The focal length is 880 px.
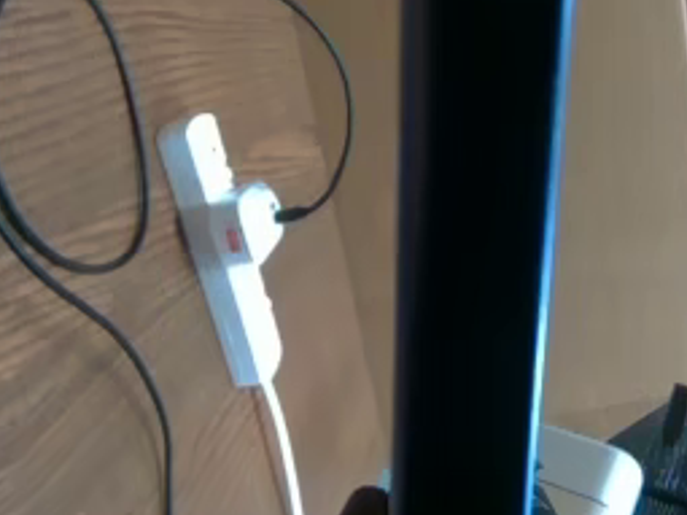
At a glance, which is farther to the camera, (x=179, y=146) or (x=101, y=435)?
(x=179, y=146)

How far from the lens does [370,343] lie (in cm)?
109.4

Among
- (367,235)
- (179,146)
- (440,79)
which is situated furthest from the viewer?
(367,235)

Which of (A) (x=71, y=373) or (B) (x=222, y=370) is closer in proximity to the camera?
(A) (x=71, y=373)

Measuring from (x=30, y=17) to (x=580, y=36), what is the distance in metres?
0.632

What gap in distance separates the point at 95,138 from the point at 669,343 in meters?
0.728

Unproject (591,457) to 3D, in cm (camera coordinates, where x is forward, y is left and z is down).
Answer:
(17.7, -5.1, 4.1)

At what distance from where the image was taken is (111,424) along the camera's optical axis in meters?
0.509

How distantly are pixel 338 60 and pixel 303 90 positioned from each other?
0.053 meters

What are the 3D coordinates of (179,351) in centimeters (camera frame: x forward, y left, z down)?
(60.3, 10.9, 6.3)

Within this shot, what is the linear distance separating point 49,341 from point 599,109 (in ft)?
2.249

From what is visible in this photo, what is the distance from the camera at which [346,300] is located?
104.0 centimetres

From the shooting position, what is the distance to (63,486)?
0.460 meters

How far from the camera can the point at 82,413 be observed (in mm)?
485

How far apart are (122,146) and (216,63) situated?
206mm

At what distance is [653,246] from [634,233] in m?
0.027

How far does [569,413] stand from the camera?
105.4 cm

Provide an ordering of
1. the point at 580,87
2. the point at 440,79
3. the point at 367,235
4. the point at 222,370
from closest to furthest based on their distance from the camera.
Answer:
1. the point at 440,79
2. the point at 222,370
3. the point at 580,87
4. the point at 367,235

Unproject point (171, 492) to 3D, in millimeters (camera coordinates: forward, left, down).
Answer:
(563, 106, 146)

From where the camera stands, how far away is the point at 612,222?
3.223 ft

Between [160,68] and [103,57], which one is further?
[160,68]

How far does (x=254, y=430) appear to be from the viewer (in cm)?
70.6

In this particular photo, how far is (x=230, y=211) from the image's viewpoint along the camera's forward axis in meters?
0.628
